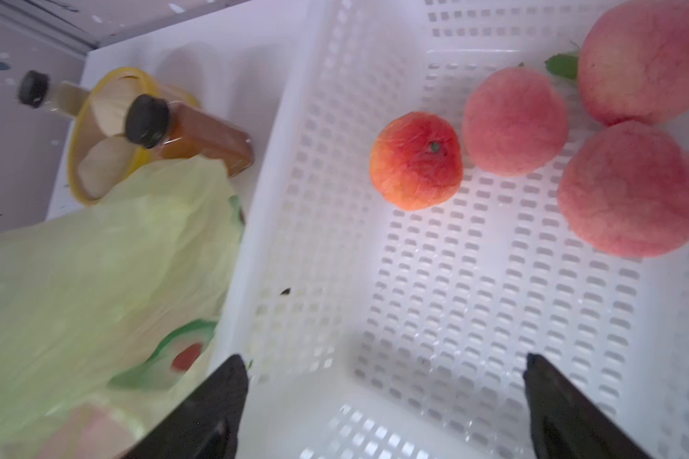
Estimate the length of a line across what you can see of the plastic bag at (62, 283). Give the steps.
True span ~ 8.3 cm
Edges: (38, 224), (107, 394)
Span in pixels = sqrt((107 - 38)**2 + (394 - 224)**2) = 183 px
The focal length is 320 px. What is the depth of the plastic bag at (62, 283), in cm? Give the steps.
Depth = focal length * true span / span in pixels = 320 * 8.3 / 183 = 14.5 cm
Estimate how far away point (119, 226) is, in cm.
16.3
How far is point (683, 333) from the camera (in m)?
0.167
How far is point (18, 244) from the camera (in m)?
0.145
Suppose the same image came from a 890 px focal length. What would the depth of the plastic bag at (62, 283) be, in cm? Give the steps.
Depth = focal length * true span / span in pixels = 890 * 8.3 / 183 = 40.4 cm
